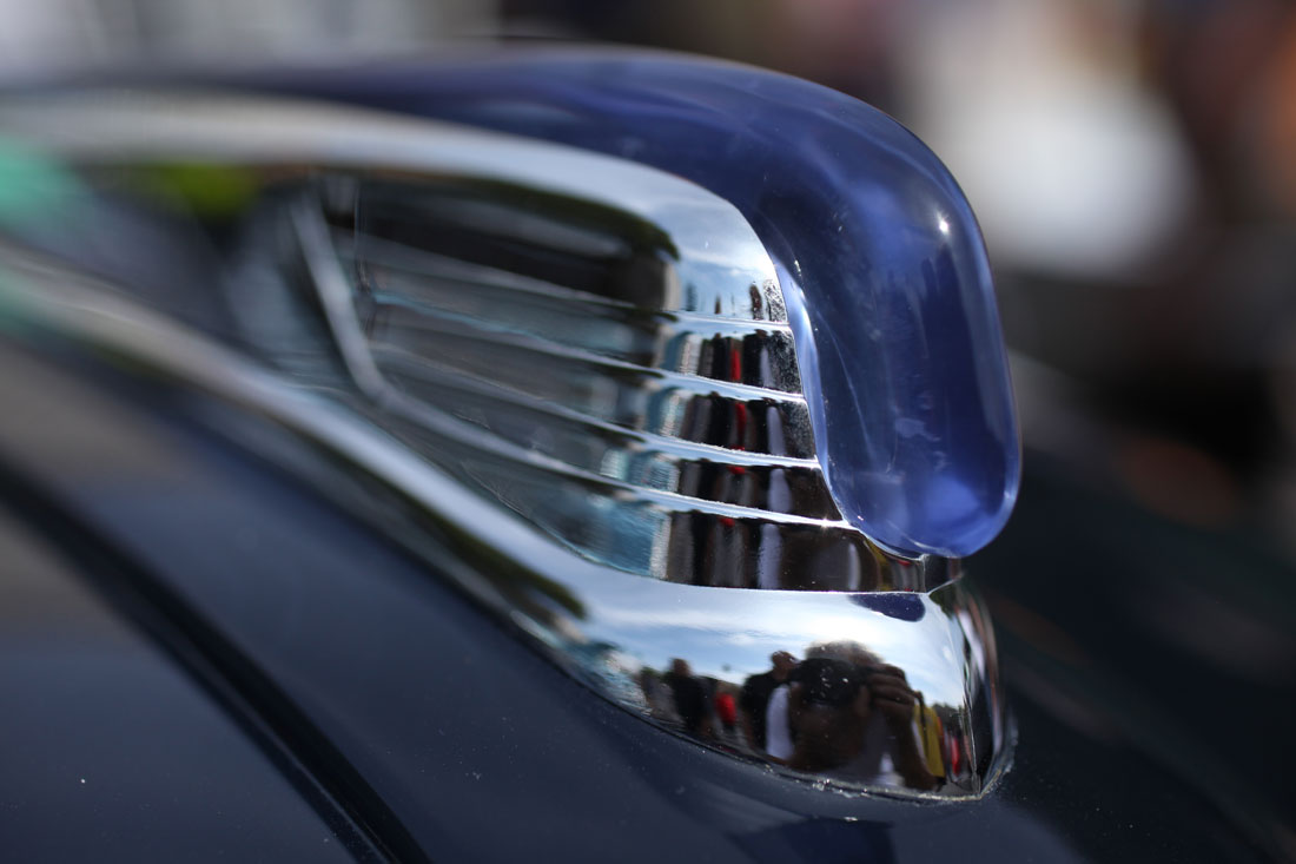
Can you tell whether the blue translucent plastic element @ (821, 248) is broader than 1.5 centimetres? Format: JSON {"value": true}
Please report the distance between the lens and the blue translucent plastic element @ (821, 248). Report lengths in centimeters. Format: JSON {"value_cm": 23.6}
